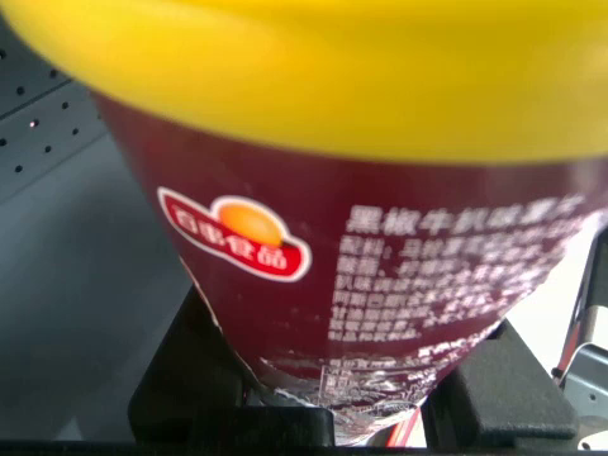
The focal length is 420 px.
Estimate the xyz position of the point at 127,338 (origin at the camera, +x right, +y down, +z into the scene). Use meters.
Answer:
(-0.100, 0.062, 0.228)

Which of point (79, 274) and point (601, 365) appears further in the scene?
point (601, 365)

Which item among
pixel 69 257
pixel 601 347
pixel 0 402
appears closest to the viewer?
pixel 0 402

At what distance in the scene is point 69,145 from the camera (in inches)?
12.33

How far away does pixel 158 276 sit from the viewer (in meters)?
0.26

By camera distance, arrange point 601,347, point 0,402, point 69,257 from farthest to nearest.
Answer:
point 601,347 → point 69,257 → point 0,402

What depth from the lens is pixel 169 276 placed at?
0.843 ft

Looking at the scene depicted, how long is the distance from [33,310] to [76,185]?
10.2cm

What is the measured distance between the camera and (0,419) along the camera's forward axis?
19.4 cm

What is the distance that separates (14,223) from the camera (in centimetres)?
26.7

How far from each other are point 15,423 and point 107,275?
0.291 ft

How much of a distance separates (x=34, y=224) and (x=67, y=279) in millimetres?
54

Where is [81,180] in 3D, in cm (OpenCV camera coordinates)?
(-16.3, -3.5, 29.8)

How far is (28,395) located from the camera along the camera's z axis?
7.96 inches

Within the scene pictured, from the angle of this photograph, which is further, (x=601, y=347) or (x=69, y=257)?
(x=601, y=347)

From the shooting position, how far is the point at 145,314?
0.24 m

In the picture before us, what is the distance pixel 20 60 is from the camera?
9.98 inches

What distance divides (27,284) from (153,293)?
0.07 meters

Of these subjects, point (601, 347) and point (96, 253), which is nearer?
point (96, 253)

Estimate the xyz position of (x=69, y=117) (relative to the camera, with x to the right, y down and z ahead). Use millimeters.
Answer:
(-175, -83, 303)

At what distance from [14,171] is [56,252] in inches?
3.01

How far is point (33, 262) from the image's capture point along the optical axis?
0.25 meters

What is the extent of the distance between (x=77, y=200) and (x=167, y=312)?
0.11 m
